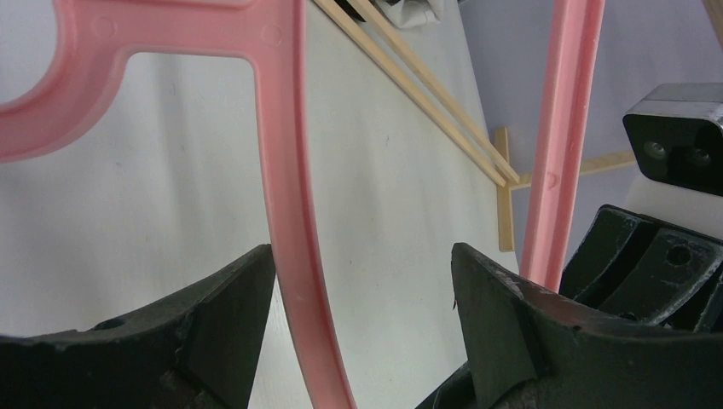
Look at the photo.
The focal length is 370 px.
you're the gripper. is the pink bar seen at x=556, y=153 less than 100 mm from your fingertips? Yes.
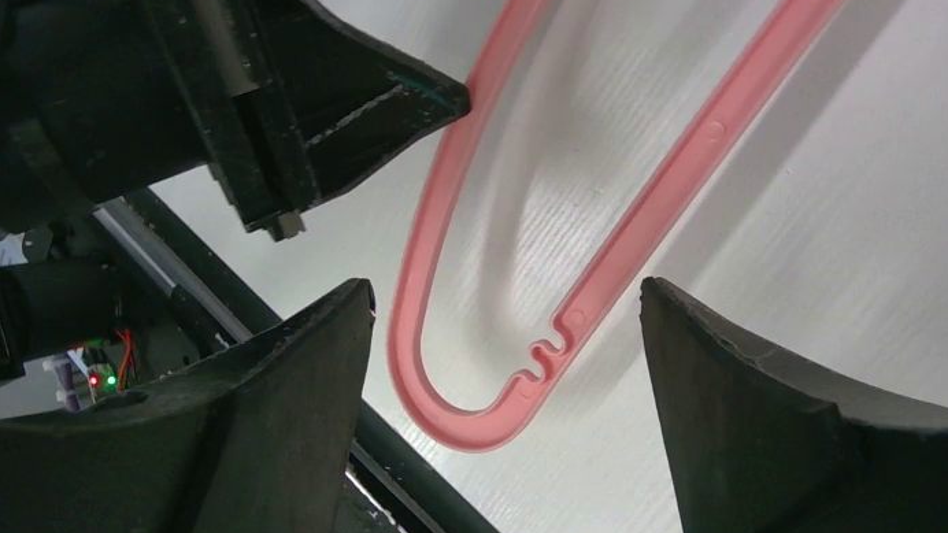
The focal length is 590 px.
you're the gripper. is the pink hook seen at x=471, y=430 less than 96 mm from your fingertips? No.
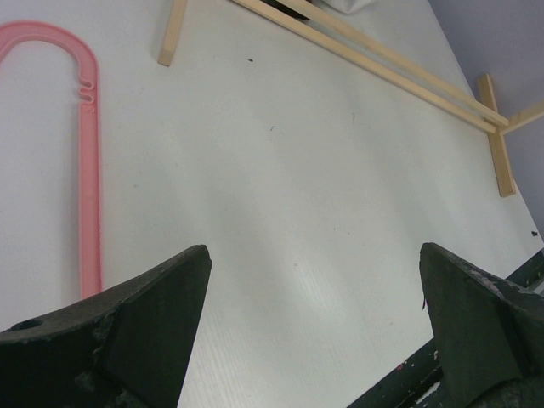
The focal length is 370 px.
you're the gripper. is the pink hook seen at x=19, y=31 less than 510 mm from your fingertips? Yes.
